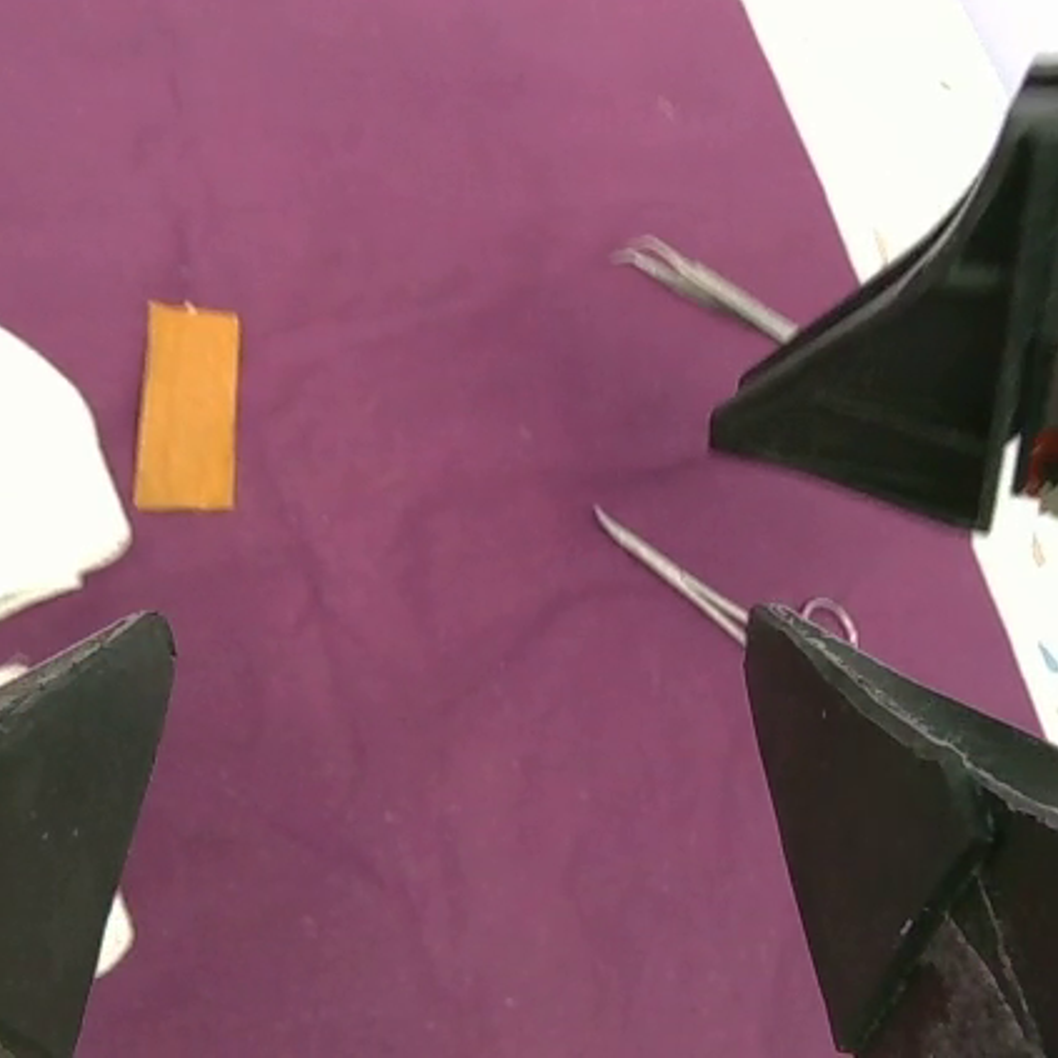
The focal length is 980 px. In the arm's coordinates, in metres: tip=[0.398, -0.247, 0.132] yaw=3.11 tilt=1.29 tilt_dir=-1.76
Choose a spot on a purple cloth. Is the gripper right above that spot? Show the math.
Purple cloth: at (366, 106)
Spot straight below the gripper: (243, 726)
Gap right in the picture ~ 0.019 m
Gap up in the picture ~ 0.206 m
Picture right, in the arm's axes = (cos(yaw), sin(yaw)) = (cos(3.11), sin(3.11)) = (-1.000, 0.032)
Picture up, in the arm's axes = (-sin(yaw), cos(yaw)) = (-0.032, -1.000)
Move = gap right * picture right + gap up * picture up = 0.019 * (-1.000, 0.032) + 0.206 * (-0.032, -1.000) = (-0.026, -0.205) m
Target = tip + move = (0.398, -0.247) + (-0.026, -0.205) = (0.372, -0.452) m
Length of the move = sqrt((-0.026)**2 + (-0.205)**2) = 0.207 m
Lined up (within 0.02 m)? 0.207 >= 0.02, so no
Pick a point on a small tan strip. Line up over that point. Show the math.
Small tan strip: at (188, 388)
Spot straight below the gripper: (243, 726)
Gap right in the picture ~ -0.025 m
Gap up in the picture ~ 0.085 m
Picture right, in the arm's axes = (cos(yaw), sin(yaw)) = (cos(3.11), sin(3.11)) = (-1.000, 0.032)
Picture up, in the arm's axes = (-sin(yaw), cos(yaw)) = (-0.032, -1.000)
Move = gap right * picture right + gap up * picture up = -0.025 * (-1.000, 0.032) + 0.085 * (-0.032, -1.000) = (0.022, -0.086) m
Target = tip + move = (0.398, -0.247) + (0.022, -0.086) = (0.420, -0.333) m
Length of the move = sqrt(0.022**2 + (-0.086)**2) = 0.089 m
Lined up already (within 0.02 m)? 0.089 >= 0.02, so no
